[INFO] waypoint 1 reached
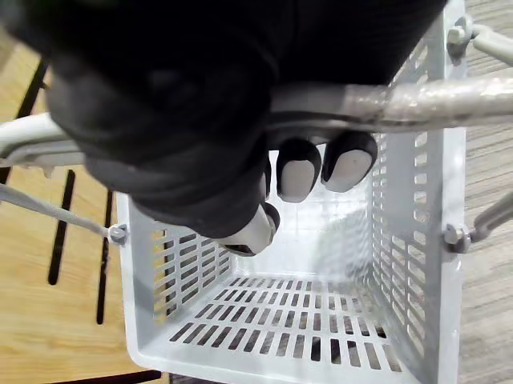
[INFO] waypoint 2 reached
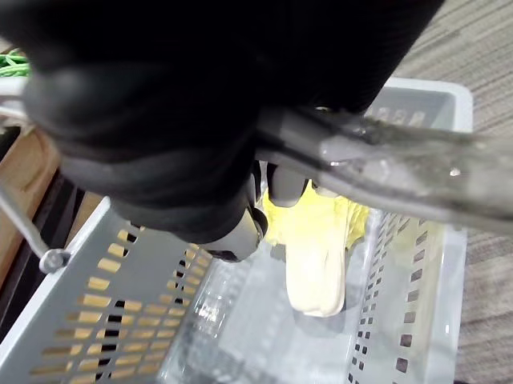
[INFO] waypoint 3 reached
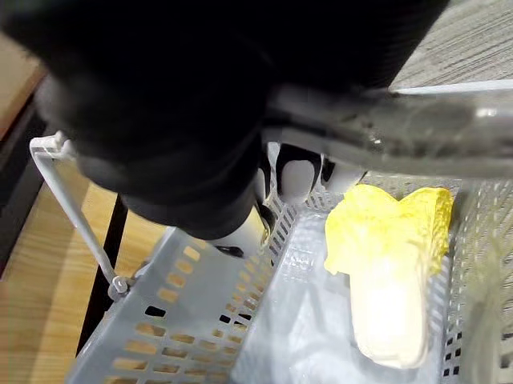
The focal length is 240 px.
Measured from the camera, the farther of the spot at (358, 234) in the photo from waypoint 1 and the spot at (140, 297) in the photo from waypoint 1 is the spot at (358, 234) in the photo from waypoint 1.
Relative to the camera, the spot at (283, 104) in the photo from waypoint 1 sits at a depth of 6.3 centimeters.
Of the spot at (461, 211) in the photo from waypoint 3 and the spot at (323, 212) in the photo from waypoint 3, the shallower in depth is the spot at (461, 211) in the photo from waypoint 3.
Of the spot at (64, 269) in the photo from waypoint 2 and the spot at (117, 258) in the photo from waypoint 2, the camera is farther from the spot at (117, 258) in the photo from waypoint 2.
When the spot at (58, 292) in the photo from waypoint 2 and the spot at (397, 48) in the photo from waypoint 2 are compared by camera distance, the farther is the spot at (58, 292) in the photo from waypoint 2.
